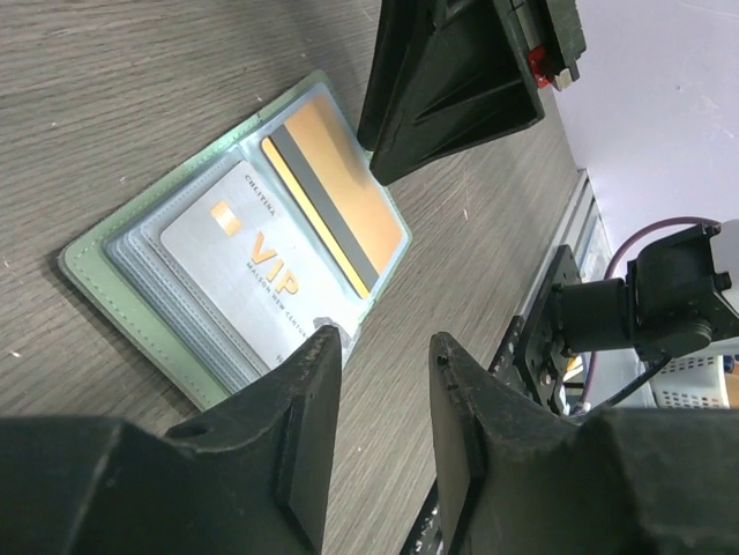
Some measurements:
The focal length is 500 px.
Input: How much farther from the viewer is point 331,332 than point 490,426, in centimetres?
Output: 6.8 cm
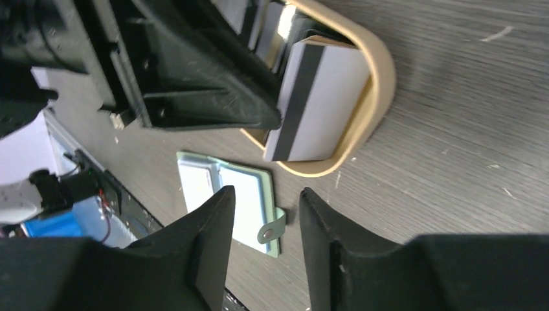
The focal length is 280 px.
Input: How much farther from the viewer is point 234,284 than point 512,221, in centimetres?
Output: 23.4 cm
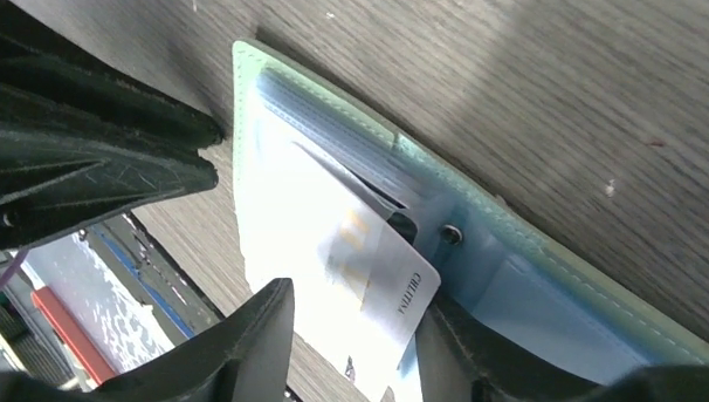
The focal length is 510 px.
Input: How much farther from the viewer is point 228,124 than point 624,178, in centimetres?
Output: 8.9 cm
